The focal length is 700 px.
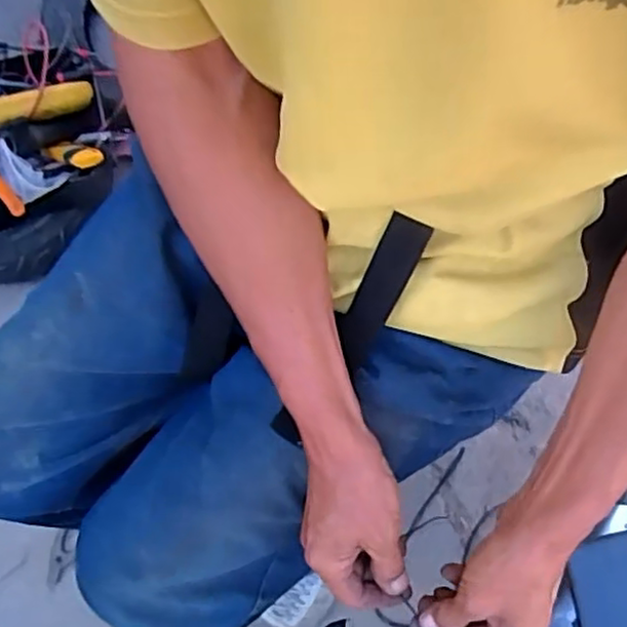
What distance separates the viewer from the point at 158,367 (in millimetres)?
555

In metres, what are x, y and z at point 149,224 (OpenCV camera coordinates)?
(-0.123, -0.062, 0.561)

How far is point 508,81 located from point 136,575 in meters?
0.431

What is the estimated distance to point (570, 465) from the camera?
420 mm

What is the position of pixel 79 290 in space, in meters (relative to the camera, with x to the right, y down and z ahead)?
(-0.181, -0.011, 0.574)

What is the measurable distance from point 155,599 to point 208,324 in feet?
0.722

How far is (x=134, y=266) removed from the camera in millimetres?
563

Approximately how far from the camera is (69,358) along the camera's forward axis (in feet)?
1.835

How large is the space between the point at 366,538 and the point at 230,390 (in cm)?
16.0

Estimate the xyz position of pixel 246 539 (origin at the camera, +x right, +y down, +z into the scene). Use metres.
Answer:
(-0.050, 0.178, 0.524)

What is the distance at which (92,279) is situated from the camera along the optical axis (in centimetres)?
57.4

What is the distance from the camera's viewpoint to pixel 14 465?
1.833ft

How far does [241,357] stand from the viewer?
0.547 m

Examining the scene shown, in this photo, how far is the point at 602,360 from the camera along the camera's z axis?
0.415m

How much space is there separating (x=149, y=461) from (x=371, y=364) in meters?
0.197

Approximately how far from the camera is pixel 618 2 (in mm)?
266
